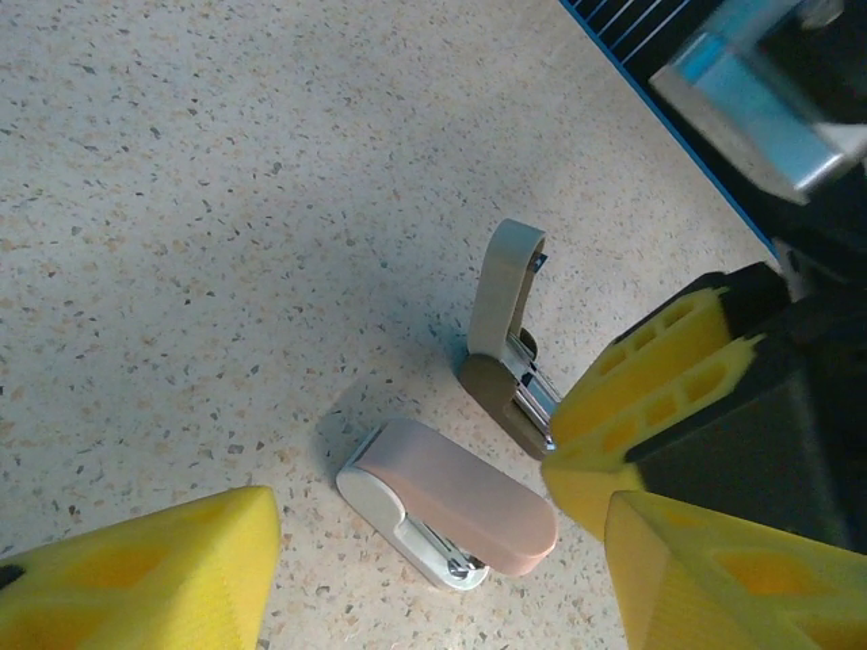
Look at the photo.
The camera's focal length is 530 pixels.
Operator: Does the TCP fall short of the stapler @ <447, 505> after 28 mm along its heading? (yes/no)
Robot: yes
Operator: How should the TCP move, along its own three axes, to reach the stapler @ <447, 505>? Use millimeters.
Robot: 2 right, 48 down, 49 forward
